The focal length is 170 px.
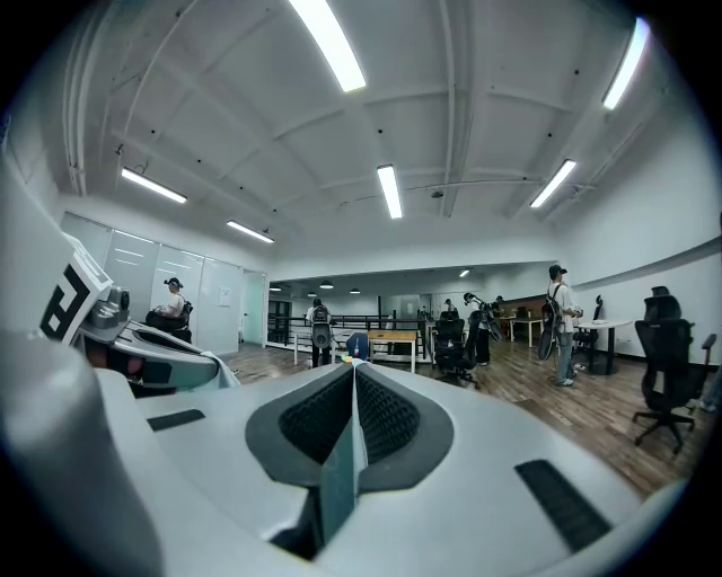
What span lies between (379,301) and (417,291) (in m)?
1.25

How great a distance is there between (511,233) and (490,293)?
2.09m

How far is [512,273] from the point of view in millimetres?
4248

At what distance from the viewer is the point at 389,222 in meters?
4.07

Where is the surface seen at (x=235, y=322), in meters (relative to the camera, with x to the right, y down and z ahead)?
(-3.260, 1.049, 3.951)

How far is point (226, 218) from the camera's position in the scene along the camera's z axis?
12.134 feet

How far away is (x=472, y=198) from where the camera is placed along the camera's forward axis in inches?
115.78

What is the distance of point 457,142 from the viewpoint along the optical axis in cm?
184.8

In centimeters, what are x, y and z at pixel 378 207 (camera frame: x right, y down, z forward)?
(48.6, -175.6, 375.6)

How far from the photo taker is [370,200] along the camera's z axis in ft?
11.49

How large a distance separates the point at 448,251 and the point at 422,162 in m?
1.99

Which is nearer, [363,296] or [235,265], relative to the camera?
[235,265]

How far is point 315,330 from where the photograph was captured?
8.992ft

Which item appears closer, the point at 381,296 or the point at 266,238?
the point at 266,238

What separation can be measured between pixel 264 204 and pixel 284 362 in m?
3.74

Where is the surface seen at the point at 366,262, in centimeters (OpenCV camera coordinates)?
(21.2, -53.7, 419.7)

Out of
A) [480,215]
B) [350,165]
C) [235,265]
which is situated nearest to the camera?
[350,165]

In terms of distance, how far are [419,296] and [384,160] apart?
3880mm

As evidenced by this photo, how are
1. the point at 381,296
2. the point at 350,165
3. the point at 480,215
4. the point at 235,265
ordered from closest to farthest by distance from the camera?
the point at 350,165, the point at 480,215, the point at 235,265, the point at 381,296

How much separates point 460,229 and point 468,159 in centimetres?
172.4

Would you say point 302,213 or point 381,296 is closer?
point 302,213

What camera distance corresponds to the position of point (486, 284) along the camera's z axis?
14.950 ft

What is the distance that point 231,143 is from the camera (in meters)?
1.88
